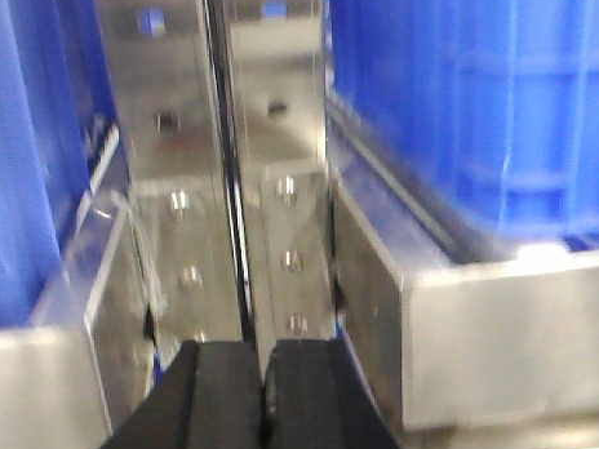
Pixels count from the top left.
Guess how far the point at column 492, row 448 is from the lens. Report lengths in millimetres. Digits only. 277
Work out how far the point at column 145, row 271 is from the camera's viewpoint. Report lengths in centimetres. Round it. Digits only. 35
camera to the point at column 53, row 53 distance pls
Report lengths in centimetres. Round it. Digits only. 31
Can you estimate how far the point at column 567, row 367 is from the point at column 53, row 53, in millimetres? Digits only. 271
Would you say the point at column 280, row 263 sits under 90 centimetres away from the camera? yes
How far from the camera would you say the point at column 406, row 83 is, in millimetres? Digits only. 422
